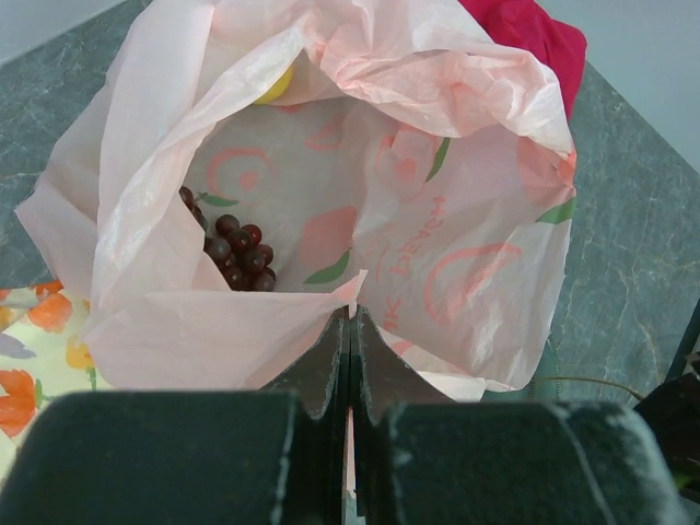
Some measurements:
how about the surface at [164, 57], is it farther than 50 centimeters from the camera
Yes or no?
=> No.
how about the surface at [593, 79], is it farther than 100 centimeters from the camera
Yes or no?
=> No.
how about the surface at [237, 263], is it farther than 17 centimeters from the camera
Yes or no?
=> Yes.
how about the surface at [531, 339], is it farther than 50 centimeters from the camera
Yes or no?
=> No.
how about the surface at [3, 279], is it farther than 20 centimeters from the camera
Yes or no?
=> Yes.
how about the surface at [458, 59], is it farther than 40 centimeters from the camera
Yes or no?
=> No.
